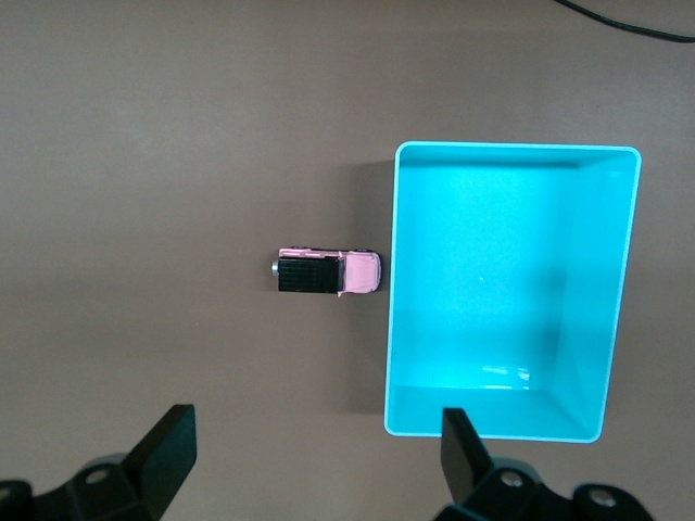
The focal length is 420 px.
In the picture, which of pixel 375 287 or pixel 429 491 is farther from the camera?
pixel 429 491

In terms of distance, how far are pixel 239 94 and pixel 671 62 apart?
0.463 m

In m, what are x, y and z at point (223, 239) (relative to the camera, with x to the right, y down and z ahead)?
(-0.150, -0.027, 0.495)

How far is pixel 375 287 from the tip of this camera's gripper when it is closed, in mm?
328

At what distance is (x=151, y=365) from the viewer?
531 mm

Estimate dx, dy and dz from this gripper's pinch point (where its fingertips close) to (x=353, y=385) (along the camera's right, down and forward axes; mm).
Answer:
(15, 94, 359)

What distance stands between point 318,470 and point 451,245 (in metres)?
0.337

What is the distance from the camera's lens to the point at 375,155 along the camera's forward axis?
1.540 feet

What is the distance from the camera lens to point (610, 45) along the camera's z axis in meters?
0.440

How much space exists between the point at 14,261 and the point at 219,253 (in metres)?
0.260

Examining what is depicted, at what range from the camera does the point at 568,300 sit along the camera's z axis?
481 millimetres

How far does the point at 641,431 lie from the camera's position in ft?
1.706

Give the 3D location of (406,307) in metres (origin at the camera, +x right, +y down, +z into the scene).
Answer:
(0.067, 0.054, 0.501)

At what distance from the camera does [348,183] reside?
476 millimetres

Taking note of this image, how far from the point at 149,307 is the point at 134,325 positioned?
32 millimetres

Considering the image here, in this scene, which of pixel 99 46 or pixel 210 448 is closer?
pixel 99 46

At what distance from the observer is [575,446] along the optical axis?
52.9cm

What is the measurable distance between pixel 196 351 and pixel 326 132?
310 mm

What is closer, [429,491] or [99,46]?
[99,46]

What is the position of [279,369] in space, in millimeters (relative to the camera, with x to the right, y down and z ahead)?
(-88, 134, 523)

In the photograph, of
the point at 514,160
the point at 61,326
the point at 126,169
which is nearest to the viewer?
the point at 514,160

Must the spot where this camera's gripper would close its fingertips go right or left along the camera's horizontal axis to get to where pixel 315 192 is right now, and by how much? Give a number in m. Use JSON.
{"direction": "left", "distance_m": 0.029}

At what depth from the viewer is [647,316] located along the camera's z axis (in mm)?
495

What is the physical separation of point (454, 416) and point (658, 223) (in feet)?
1.548

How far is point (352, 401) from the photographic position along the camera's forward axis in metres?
0.527

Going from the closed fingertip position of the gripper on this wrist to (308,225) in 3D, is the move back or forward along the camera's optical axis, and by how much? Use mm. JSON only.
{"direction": "forward", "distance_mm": 323}

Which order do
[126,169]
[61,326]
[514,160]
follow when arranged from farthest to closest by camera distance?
[61,326] > [126,169] > [514,160]
